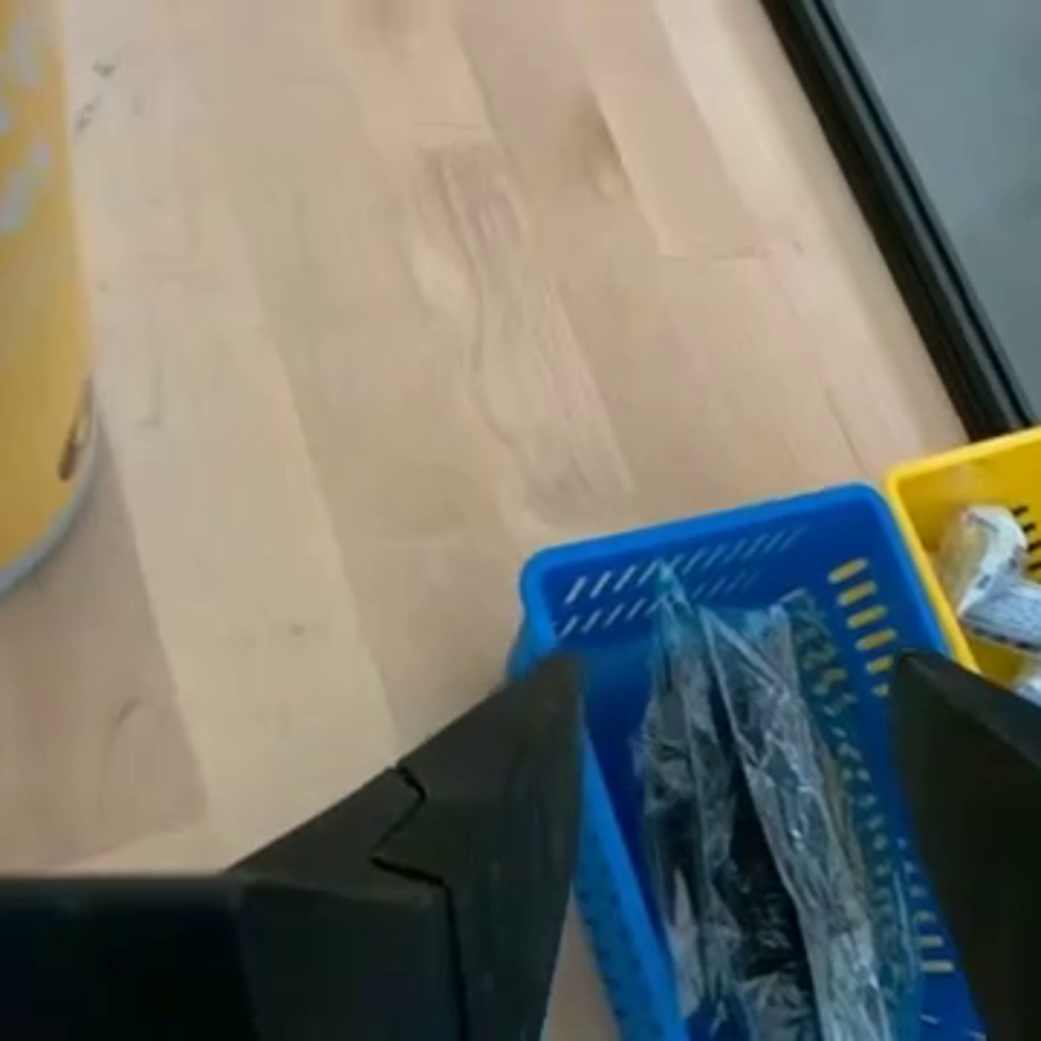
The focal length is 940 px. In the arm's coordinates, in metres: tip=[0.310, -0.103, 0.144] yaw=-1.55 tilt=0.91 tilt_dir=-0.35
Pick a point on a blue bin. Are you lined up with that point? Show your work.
Blue bin: at (709, 626)
Where the gripper would land if lowered straight down: (432, 848)
Offset right in the image ≈ 0.047 m
Offset up in the image ≈ 0.046 m
Image right, in the arm's axes = (cos(yaw), sin(yaw)) = (cos(-1.55), sin(-1.55)) = (0.021, -1.000)
Image up, in the arm's axes = (-sin(yaw), cos(yaw)) = (1.000, 0.021)
Move = offset right × image right + offset up × image up = 0.047 × (0.021, -1.000) + 0.046 × (1.000, 0.021) = (0.047, -0.046) m
Target = tip + move = (0.310, -0.103) + (0.047, -0.046) = (0.357, -0.149) m
Length of the move = √(0.047² + (-0.046)²) = 0.066 m
Lined up (within 0.02 m)? 0.066 ≥ 0.02, so no
